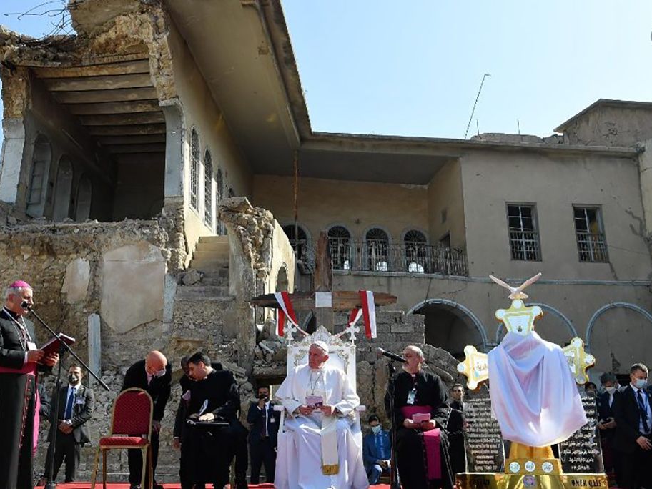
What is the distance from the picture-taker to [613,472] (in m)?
9.54

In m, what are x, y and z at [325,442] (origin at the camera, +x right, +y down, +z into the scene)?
(0.00, 2.01, 6.56)

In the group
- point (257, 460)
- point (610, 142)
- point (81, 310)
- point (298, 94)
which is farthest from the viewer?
point (610, 142)

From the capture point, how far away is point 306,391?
7.06 m

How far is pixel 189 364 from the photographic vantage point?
274 inches

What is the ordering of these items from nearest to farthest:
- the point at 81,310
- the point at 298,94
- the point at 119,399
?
1. the point at 119,399
2. the point at 81,310
3. the point at 298,94

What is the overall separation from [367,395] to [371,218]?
10712 mm

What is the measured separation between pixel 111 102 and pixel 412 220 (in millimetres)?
10646

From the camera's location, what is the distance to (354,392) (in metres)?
7.26

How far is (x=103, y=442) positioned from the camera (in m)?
6.27

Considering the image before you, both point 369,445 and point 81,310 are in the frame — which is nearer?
point 369,445

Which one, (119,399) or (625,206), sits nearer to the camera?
(119,399)

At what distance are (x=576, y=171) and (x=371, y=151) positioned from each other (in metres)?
6.33

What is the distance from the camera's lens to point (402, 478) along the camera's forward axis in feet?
21.3

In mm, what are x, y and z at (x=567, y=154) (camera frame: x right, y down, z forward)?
(7390, -2748, 19946)

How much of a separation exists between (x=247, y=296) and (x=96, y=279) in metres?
3.23

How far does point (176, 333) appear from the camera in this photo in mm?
12138

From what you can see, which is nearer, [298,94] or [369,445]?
[369,445]

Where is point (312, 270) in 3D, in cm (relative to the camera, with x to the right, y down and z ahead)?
(-38, 75, 1868)

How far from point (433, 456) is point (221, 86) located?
12.6 metres

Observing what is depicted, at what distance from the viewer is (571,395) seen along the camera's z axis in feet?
19.0

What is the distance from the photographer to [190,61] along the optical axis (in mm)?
15408

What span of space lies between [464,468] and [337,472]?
196 centimetres
